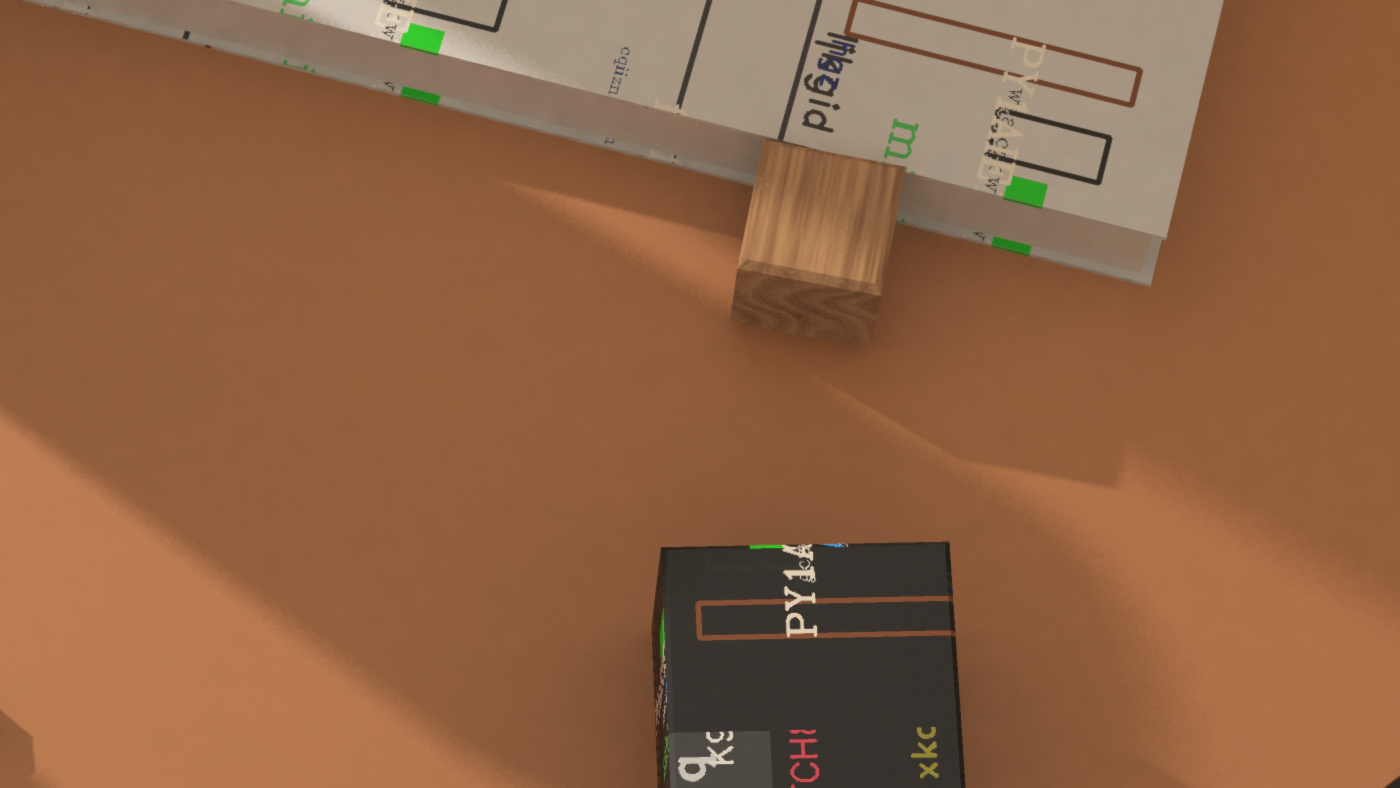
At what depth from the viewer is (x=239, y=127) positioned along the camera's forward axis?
30.32 inches

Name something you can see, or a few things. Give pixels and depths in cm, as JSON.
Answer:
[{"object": "block", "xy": [817, 244], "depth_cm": 74.2}]

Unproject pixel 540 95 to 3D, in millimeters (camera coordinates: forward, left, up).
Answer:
(764, 25, 48)

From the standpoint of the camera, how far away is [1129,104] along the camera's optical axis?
2.490 feet

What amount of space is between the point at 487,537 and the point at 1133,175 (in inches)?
4.60

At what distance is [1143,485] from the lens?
0.753 meters

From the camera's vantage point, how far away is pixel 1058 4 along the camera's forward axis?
0.765 meters

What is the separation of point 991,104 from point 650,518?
85 mm

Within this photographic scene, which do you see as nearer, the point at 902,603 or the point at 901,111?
the point at 902,603

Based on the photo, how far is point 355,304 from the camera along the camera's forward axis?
759 mm

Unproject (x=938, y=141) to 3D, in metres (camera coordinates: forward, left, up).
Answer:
(0.754, -0.038, 0.040)

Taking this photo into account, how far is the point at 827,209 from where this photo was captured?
74.4cm

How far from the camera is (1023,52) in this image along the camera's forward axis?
2.498 ft

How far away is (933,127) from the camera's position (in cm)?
75.5

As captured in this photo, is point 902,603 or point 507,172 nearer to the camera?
point 902,603

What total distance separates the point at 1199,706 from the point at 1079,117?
96 mm

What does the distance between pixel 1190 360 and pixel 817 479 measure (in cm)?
6.4
